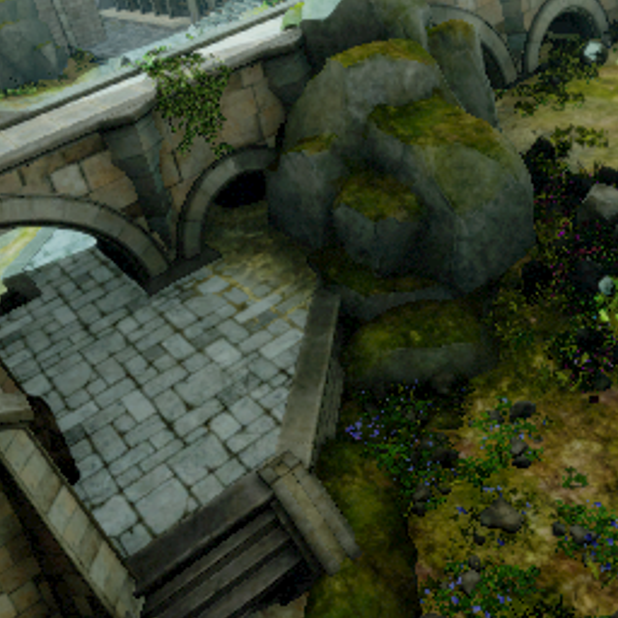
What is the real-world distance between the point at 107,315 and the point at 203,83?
6766 millimetres

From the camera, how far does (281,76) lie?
839 inches

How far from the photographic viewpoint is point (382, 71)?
1865cm

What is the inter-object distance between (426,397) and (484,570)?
14.3ft

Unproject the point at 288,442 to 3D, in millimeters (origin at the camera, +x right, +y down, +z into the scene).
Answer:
(-448, 2368, 15726)

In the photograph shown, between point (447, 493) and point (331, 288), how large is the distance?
5.77m

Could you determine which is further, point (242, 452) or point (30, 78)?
point (30, 78)

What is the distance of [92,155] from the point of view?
19194mm

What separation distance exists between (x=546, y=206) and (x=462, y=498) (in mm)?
8120

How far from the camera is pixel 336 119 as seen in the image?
1918 centimetres

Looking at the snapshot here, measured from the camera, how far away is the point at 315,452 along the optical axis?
640 inches

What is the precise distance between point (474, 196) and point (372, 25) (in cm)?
596

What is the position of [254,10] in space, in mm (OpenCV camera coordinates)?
(-3339, -18661, 45590)

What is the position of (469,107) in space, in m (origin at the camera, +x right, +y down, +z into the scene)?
(4.44, -5.64, 21.11)

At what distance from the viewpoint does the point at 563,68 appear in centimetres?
2603

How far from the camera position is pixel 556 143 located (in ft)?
73.7

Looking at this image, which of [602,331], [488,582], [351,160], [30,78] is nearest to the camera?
[488,582]

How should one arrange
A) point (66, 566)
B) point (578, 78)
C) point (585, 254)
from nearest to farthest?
1. point (66, 566)
2. point (585, 254)
3. point (578, 78)

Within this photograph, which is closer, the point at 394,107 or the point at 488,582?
the point at 488,582

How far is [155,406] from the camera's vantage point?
17.5 m

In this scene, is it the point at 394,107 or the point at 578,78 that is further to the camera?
the point at 578,78

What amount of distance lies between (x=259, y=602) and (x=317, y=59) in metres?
13.7

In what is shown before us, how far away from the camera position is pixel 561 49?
2810 cm
